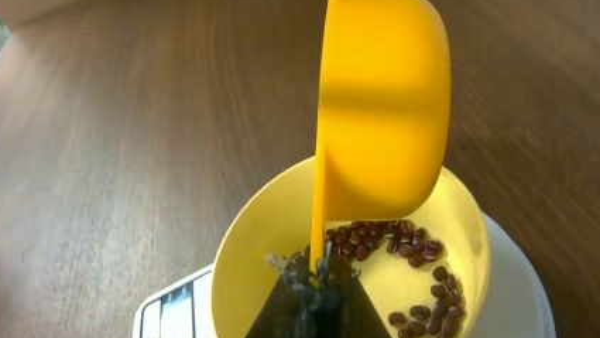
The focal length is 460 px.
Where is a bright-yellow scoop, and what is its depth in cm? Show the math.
Position in the image: (387, 61)
Edges: (318, 124), (447, 131)
Apparent size = sqrt((447 - 318)**2 + (131 - 124)**2) = 129 px
True size ~ 2.9 cm
Distance from the camera = focal length * true size / apparent size = 460 * 2.9 / 129 = 10.3 cm
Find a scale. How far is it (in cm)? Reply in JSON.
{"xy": [174, 335], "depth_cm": 26.2}
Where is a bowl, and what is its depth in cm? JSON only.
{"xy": [270, 225], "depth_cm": 23.5}
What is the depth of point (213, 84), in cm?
48.6
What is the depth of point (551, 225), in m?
0.261
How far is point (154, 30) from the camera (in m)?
0.640
